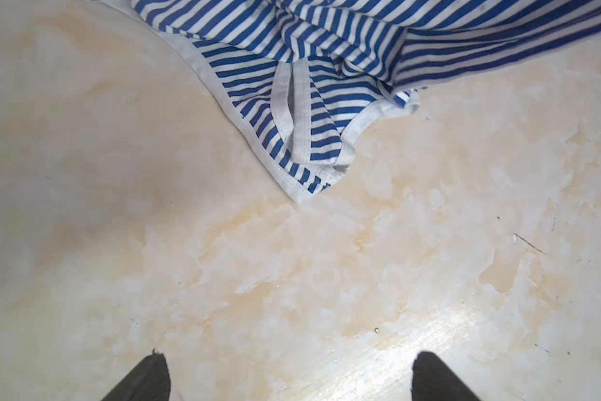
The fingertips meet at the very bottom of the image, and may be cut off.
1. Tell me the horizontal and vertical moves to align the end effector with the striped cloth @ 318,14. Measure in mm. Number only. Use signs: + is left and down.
-26, -92
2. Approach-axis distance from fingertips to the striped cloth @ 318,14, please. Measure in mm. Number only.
183
